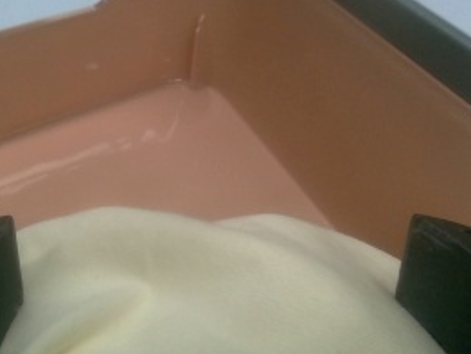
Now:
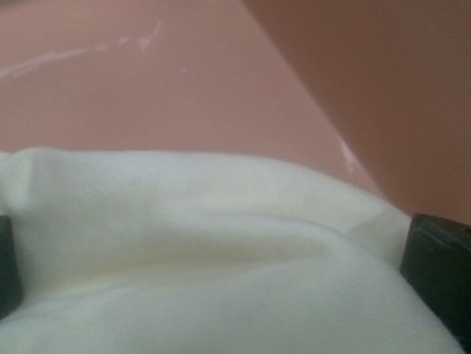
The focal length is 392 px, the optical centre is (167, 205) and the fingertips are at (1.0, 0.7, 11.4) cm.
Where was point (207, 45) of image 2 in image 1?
[211, 142]
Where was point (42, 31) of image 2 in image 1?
[86, 135]
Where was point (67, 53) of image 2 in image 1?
[104, 150]
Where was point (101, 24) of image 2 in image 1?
[130, 128]
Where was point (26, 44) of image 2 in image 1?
[74, 145]
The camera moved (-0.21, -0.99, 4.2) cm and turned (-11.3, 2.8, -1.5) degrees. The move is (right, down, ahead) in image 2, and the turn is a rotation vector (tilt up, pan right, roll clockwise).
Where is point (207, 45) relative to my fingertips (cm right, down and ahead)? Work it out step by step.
Match in image 1: (211, 142)
Lens distortion: small
Without the rotation = (211, 142) rotated by (11.3, -2.8, 1.5) degrees = (196, 60)
Disparity in y = 60 - 45 = 15 px
Pixels from centre = 60 - 205 = -145 px
Depth = (focal length * move down - pixels from centre * move ahead) / disparity = (392 * (-0.99) - (-145) * 4.2) / 15 = (-388.08 - (-609)) / 15 = 220.92 / 15 = 14.7 cm
Right of the camera = (x - centre x) * depth / focal length = (207 - 167) * 14.7 / 392 = 1.5 cm
Down from the camera = (y - centre y) * depth / focal length = (45 - 205) * 14.7 / 392 = -6.0 cm
From the fingertips = (right, down, depth) - fingertips = (1.5, -6.0, 14.7) - (1.0, 0.7, 11.4) = (0.5, -6.7, 3.3) cm
Between the fingers? no
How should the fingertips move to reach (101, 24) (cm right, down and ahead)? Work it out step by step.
Match in image 1: (130, 128)
Lens distortion: small, but there's too little parallax to triangulate reliably
Estimated depth: about 15.0 cm
Right of the camera = (x - centre x) * depth / focal length = (101 - 167) * 15.0 / 392 = -2.5 cm
Down from the camera = (y - centre y) * depth / focal length = (24 - 205) * 15.0 / 392 = -6.9 cm
From the fingertips = (right, down, depth) - fingertips = (-2.5, -6.9, 15.0) - (1.0, 0.7, 11.4) = (-3.5, -7.6, 3.6) cm
Between the fingers? no
